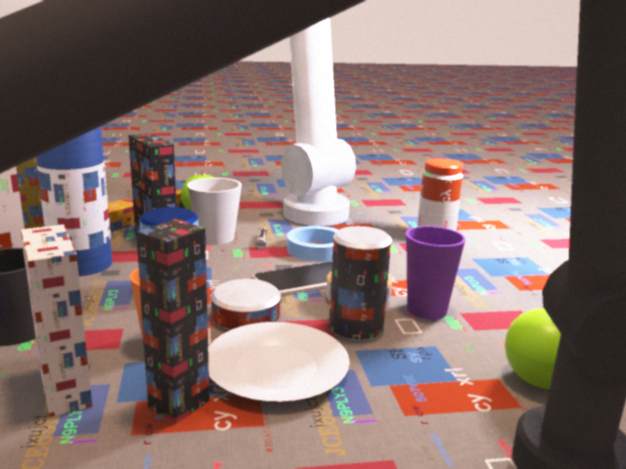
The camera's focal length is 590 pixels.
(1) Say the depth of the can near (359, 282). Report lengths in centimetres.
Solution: 66.1 centimetres
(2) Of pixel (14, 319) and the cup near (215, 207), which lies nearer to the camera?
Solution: pixel (14, 319)
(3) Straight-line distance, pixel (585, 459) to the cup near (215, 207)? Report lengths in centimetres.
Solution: 63.0 centimetres
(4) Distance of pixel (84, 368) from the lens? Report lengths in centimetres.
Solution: 53.8 centimetres
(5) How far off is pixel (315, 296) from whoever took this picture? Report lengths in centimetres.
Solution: 79.9 centimetres
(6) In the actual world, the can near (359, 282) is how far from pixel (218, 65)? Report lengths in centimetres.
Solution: 43.0 centimetres
